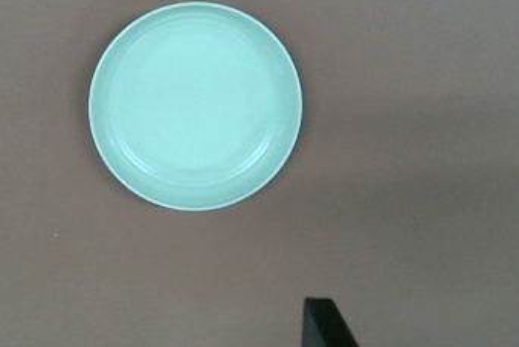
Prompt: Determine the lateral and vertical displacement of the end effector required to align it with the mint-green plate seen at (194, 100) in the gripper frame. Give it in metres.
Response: Right: 0.04 metres, up: 0.01 metres

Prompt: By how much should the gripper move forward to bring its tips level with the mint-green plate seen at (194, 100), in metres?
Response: About 0.41 metres

